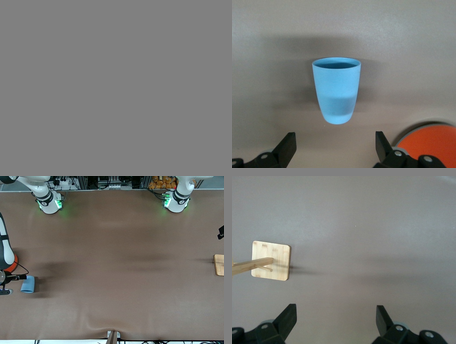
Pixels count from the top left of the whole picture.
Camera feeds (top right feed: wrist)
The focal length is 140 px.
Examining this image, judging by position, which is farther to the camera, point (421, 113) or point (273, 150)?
point (421, 113)

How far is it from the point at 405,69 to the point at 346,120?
14.8 cm

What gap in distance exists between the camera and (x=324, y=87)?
209 mm

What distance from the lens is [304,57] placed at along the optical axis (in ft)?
0.82

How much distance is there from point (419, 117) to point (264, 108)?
0.33m

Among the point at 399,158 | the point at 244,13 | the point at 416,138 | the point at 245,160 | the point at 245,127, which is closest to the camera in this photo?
the point at 399,158

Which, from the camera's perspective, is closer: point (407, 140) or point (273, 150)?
point (273, 150)

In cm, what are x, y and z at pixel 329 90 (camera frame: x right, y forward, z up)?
(-2.4, 20.8, -1.0)

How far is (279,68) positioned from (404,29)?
0.24m

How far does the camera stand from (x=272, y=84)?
0.27 metres

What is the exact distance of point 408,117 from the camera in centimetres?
28.8

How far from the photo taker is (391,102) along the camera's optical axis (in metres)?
0.28

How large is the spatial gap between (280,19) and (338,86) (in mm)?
156

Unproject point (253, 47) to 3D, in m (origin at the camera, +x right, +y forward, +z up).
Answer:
(-0.167, 0.246, 0.067)

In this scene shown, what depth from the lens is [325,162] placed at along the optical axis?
1.087 ft

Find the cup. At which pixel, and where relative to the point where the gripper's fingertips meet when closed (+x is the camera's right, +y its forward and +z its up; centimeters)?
(336, 92), offset (-0.3, 4.4, 4.7)

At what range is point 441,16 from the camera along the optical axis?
0.743 feet

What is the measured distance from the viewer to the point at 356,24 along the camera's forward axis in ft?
0.76
